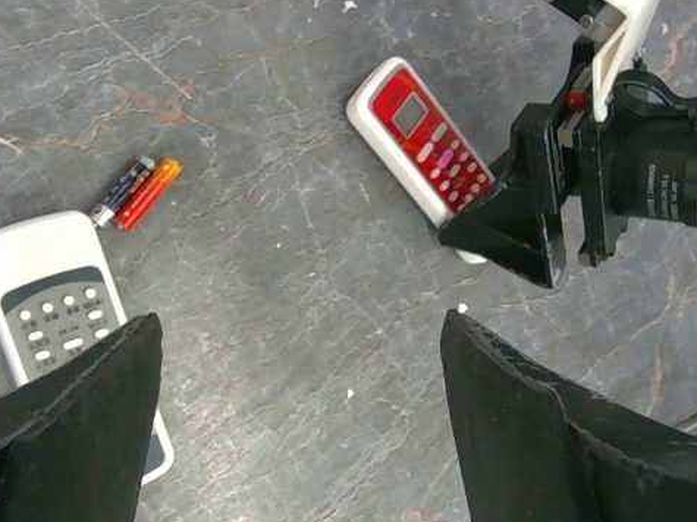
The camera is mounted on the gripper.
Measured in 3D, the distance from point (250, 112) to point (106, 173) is 86 mm.
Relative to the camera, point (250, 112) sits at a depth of 346 mm.
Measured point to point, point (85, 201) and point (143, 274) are 45 mm apart.
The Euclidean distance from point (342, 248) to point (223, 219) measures 75 mm.
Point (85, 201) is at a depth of 300 mm.
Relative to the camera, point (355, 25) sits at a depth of 384 mm.
